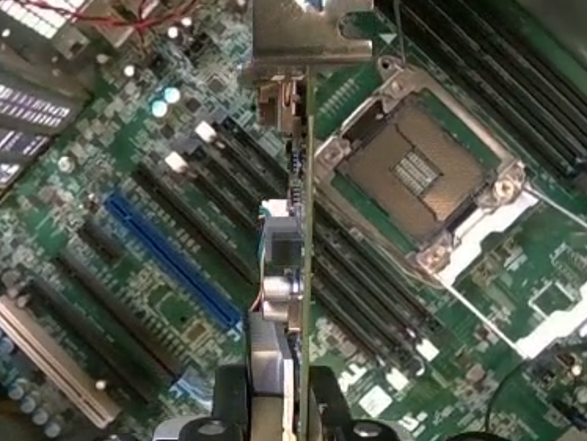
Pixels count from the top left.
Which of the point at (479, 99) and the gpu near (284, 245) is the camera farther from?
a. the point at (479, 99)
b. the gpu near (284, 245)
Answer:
a. the point at (479, 99)
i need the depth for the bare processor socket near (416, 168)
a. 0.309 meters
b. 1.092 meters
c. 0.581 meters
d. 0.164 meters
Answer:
a. 0.309 meters
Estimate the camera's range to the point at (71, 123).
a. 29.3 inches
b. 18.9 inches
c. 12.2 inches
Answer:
c. 12.2 inches
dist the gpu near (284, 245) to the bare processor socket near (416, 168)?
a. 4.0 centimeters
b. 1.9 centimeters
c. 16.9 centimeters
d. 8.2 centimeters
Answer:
c. 16.9 centimeters
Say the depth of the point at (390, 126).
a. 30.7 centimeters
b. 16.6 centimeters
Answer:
a. 30.7 centimeters
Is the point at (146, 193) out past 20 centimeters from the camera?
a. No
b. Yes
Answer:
b. Yes
